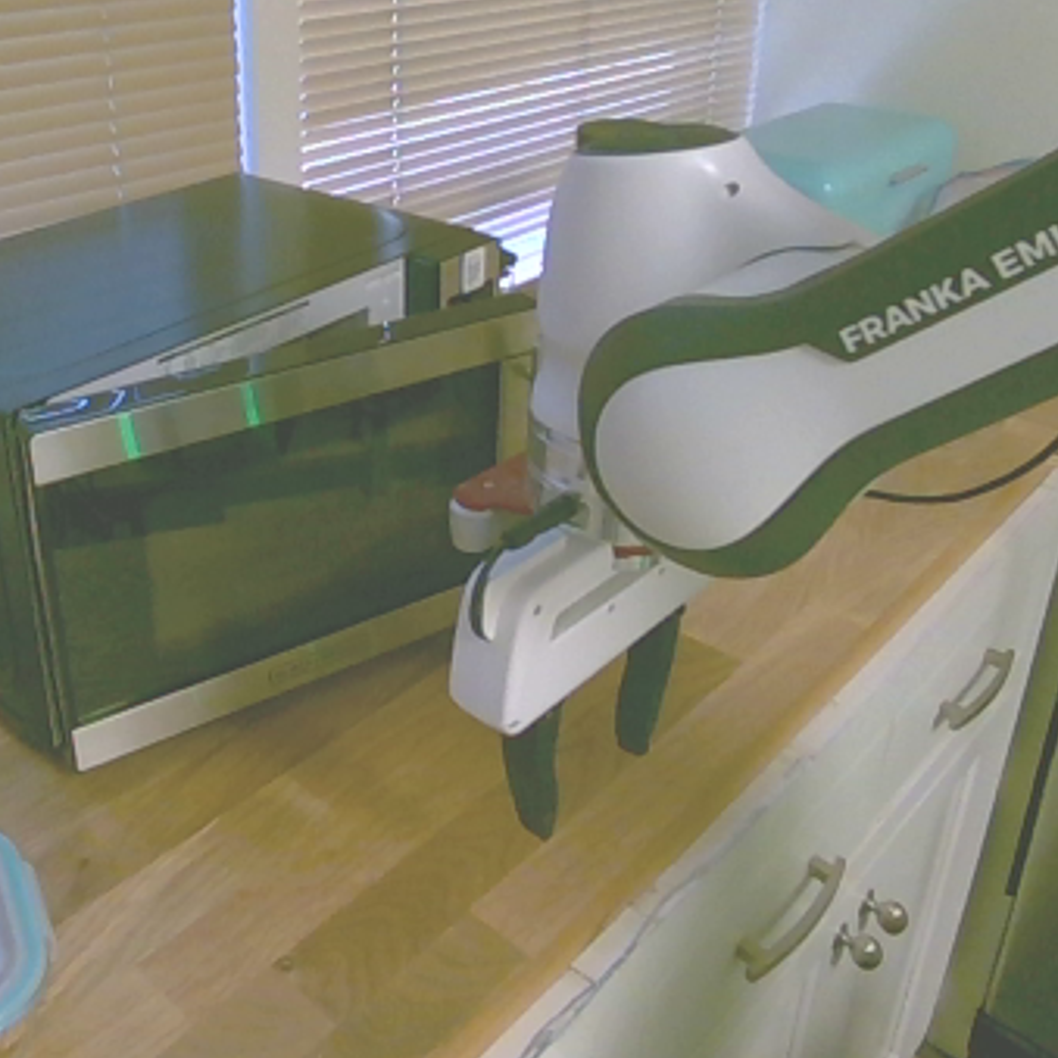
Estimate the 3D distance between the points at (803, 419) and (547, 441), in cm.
18.0
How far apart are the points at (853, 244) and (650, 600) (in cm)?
21.1
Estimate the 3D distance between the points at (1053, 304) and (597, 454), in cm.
15.1
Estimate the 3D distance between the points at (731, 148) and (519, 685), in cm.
24.1
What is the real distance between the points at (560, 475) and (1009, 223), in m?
0.24
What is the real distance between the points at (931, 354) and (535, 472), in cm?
23.2
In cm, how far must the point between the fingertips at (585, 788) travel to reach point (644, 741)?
4.3
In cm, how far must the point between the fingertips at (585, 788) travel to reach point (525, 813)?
5.1
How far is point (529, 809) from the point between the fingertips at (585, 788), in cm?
5.2
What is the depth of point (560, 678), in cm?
56.7
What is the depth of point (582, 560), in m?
0.55
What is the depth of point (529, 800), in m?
0.62
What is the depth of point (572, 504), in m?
0.56
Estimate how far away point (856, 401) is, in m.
0.38
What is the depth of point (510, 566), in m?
0.54
